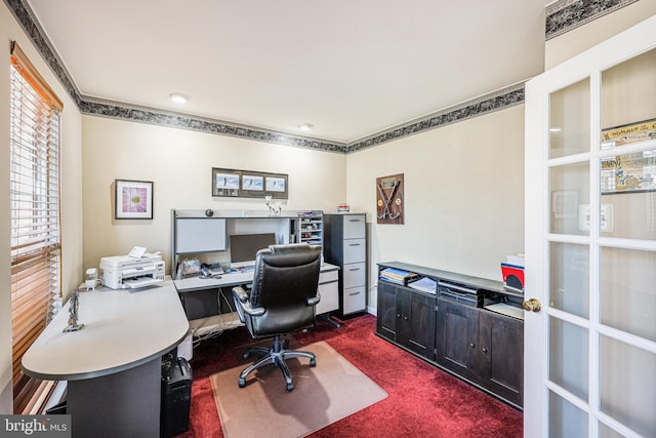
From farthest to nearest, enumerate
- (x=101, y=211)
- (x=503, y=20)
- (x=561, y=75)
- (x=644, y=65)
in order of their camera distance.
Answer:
1. (x=101, y=211)
2. (x=503, y=20)
3. (x=561, y=75)
4. (x=644, y=65)

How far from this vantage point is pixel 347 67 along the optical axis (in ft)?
6.79

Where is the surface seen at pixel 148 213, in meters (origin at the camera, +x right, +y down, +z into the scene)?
(-1.83, -0.05, 2.84)

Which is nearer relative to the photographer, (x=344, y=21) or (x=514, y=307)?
(x=344, y=21)

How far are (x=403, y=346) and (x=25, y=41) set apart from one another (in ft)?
11.6

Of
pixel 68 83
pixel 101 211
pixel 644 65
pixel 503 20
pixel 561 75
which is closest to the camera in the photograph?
pixel 644 65

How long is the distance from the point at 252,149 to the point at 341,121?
45.2 inches

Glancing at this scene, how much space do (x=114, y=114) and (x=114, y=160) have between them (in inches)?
17.5

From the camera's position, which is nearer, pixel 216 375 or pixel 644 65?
pixel 644 65

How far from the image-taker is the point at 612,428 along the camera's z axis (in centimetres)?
109

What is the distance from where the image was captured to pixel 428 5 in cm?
146

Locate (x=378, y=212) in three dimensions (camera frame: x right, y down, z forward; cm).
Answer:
(68, -8, 374)

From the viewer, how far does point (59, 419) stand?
4.12ft

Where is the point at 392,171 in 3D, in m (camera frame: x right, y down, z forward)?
(0.81, -0.60, 3.53)

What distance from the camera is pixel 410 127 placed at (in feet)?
10.8

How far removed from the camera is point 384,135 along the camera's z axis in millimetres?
3627

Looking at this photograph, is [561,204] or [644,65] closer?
[644,65]

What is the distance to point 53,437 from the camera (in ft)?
3.96

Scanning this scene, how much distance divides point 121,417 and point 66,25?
218cm

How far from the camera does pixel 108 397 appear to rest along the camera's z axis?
4.49ft

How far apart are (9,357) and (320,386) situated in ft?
6.02

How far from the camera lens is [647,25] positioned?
3.25 ft

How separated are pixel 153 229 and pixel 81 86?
1.37 metres
